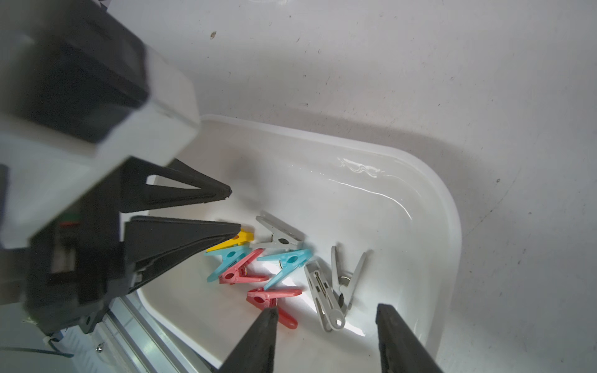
Wiping the photo from its left edge toward its right edge, which gets reached sooner, the light blue clothespin at pixel (235, 253) or the grey clothespin at pixel (330, 314)?
(a) the light blue clothespin
(b) the grey clothespin
(a)
If objects in the photo were listed from top to bottom, which of the grey clothespin at pixel (330, 314) or the light blue clothespin at pixel (235, 253) would come later?
(a) the light blue clothespin
(b) the grey clothespin
(b)
Numbering them 1 and 2 from the left in this photo, which gets number 1, the light blue clothespin at pixel (235, 253) or the grey clothespin at pixel (330, 314)?
(a) the grey clothespin
(b) the light blue clothespin
(b)
